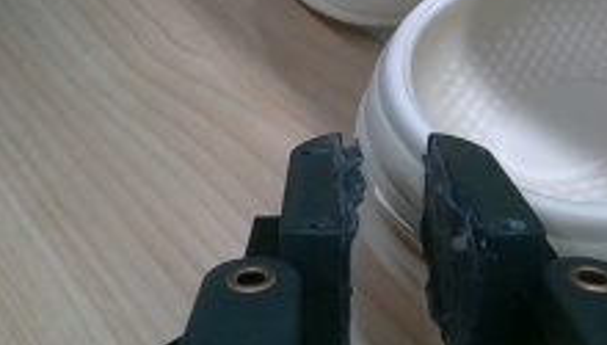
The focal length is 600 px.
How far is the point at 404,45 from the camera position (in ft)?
0.439

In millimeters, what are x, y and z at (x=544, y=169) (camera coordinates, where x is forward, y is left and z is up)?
(143, -59, 1)

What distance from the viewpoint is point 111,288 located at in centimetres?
16.8

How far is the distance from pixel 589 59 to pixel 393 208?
75 millimetres

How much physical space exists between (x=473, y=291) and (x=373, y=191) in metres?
0.066

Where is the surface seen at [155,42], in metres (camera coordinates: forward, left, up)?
(0.224, 0.054, 0.048)

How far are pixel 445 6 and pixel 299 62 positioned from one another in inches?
3.00

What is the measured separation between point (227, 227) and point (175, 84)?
62 millimetres

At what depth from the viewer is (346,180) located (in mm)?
93

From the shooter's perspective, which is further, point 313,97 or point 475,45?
point 313,97

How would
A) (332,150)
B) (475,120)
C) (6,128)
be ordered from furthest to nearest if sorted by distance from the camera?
(6,128) → (475,120) → (332,150)

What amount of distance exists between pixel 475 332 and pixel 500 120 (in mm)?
90

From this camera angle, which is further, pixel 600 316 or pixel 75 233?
pixel 75 233

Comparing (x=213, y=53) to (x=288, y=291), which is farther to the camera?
(x=213, y=53)

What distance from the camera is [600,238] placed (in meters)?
0.094

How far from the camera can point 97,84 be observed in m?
0.213

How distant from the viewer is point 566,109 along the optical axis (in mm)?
151

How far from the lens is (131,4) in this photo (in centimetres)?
23.7

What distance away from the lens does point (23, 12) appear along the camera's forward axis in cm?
23.6

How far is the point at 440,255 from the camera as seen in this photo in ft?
0.303

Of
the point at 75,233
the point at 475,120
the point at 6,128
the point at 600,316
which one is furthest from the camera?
the point at 6,128

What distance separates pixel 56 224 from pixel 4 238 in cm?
1.5

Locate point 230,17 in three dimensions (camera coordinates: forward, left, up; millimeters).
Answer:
(229, 28, 59)
